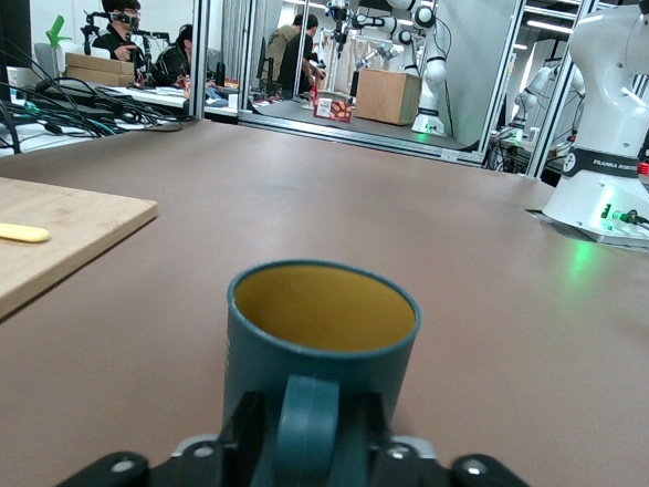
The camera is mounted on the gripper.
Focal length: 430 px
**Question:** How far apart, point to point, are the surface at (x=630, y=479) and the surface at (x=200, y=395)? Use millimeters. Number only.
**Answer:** 245

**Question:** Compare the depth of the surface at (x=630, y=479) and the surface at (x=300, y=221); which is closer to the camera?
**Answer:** surface at (x=630, y=479)

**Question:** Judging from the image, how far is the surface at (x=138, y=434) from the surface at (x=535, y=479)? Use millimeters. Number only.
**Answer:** 206

